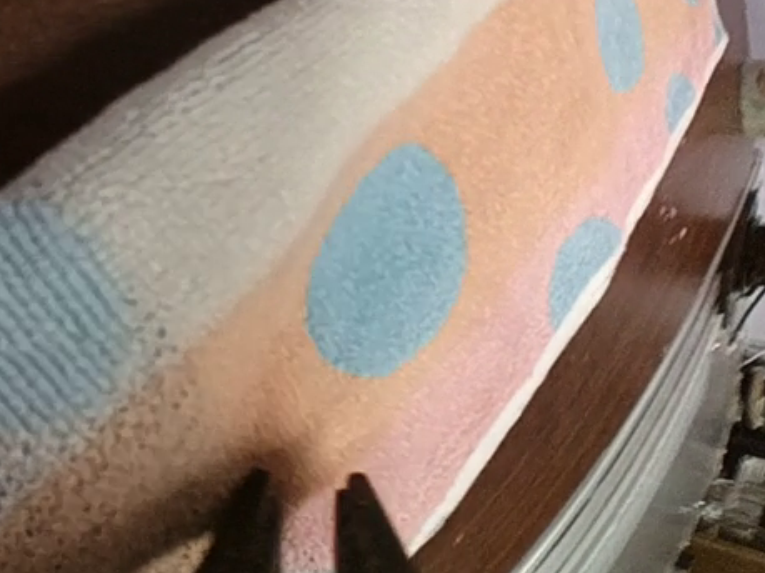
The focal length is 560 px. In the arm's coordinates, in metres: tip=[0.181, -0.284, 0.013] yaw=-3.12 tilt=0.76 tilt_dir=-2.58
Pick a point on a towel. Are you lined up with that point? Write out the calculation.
Towel: at (315, 257)
Where the gripper would land if lowered straight down: (308, 496)
Gap right in the image ≈ 0.000 m
Gap up in the image ≈ 0.045 m
Image right, in the arm's axes = (cos(yaw), sin(yaw)) = (cos(-3.12), sin(-3.12)) = (-1.000, -0.022)
Image up, in the arm's axes = (-sin(yaw), cos(yaw)) = (0.022, -1.000)
Move = gap right * image right + gap up * image up = 0.000 * (-1.000, -0.022) + 0.045 * (0.022, -1.000) = (0.001, -0.045) m
New position = tip + move = (0.181, -0.284) + (0.001, -0.045) = (0.182, -0.329) m
Distance to move = sqrt(0.001^2 + (-0.045)^2) = 0.045 m
Lined up (within 0.02 m)? 0.045 >= 0.02, so no
